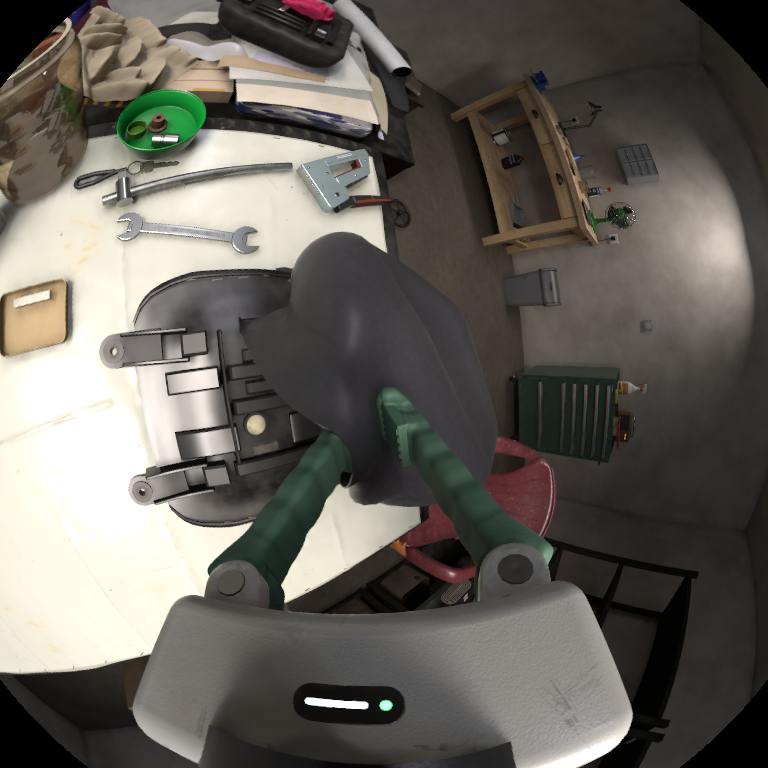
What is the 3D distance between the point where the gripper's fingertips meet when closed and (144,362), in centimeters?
20.3

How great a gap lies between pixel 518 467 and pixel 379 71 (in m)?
3.198

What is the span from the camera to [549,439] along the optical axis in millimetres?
2160

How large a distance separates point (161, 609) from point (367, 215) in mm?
727

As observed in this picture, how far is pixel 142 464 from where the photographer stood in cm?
25.9

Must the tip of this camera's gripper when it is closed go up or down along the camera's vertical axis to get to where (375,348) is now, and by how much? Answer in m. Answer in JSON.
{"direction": "up", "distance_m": 0.038}

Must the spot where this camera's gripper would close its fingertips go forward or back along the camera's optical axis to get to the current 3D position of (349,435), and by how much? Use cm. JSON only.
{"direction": "back", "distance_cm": 4.4}

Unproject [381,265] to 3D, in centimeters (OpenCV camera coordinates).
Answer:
(-0.2, -9.3, 21.8)

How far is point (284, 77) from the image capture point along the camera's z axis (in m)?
0.273

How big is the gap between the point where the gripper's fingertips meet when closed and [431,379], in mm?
56

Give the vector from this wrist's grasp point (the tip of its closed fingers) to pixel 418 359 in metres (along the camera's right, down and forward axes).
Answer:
(0.029, -0.034, 0.027)

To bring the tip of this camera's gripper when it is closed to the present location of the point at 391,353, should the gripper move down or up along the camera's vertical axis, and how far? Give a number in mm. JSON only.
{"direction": "up", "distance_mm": 37}

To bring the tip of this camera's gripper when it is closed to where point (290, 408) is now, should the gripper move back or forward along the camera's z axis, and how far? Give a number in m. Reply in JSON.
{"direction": "forward", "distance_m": 0.105}

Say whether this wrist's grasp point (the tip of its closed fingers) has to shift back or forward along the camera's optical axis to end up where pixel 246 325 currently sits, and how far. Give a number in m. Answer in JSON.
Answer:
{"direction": "forward", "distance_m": 0.060}

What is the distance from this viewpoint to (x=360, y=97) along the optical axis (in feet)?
1.229

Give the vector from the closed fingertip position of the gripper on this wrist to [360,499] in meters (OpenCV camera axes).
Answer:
(-0.011, 0.058, 0.004)

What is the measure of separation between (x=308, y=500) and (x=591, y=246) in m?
2.800

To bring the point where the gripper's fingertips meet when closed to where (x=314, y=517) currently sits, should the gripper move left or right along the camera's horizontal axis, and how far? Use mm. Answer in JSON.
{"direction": "left", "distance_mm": 24}

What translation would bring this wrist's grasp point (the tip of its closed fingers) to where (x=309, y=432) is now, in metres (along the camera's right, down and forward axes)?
(-0.073, 0.033, 0.116)

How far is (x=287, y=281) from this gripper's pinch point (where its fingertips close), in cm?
19.1
